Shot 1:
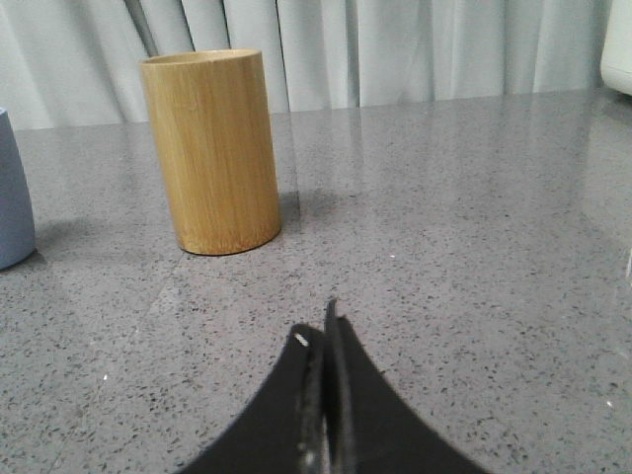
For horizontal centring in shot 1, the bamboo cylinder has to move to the right.
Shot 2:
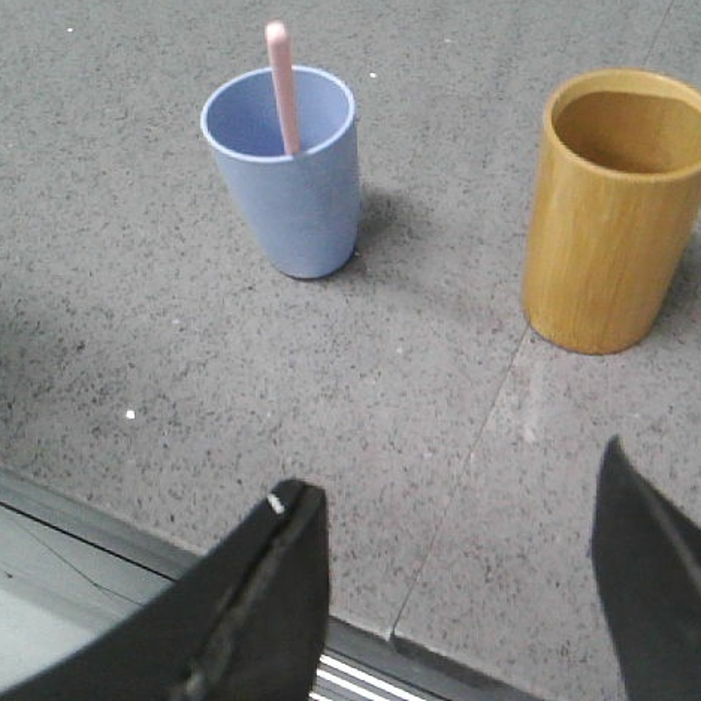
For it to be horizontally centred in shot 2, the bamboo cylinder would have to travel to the left.
